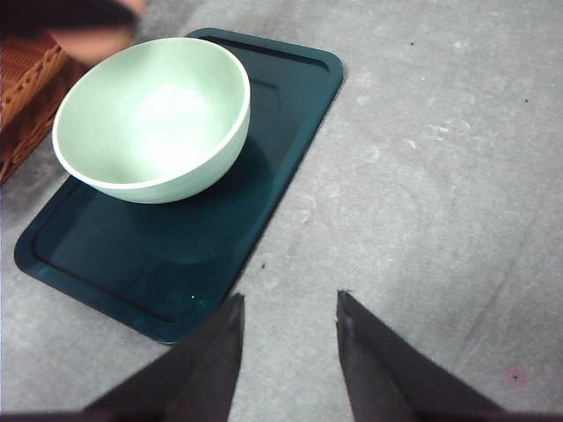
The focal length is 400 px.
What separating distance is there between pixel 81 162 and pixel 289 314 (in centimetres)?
16.8

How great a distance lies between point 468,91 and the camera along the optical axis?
0.320 meters

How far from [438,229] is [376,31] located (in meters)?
0.206

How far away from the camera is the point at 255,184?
29.5cm

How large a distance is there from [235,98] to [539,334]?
24.2cm

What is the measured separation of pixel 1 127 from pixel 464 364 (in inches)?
13.16

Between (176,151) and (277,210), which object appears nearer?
(277,210)

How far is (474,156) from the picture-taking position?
0.949 ft

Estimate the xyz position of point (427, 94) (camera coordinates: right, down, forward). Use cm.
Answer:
(11.2, -9.3, 32.3)

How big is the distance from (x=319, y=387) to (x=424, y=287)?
0.285ft

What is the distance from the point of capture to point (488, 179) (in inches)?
10.98

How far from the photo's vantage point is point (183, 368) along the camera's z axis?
0.264 feet

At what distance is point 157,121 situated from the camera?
12.40 inches

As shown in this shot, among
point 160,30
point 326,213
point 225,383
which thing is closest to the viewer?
point 225,383

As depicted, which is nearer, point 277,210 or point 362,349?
point 362,349

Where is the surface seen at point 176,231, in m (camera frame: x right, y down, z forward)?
(-0.080, 0.015, 0.284)

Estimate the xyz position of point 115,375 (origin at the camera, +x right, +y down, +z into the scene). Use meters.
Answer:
(-0.105, 0.101, 0.242)

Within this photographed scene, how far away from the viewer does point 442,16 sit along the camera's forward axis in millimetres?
368

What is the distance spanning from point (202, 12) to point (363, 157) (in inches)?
9.70

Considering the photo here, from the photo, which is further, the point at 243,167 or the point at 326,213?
the point at 243,167

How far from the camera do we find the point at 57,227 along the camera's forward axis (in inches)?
11.73

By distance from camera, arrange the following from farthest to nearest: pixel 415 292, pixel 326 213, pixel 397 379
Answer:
pixel 326 213 > pixel 415 292 > pixel 397 379

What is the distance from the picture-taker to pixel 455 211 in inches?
10.62
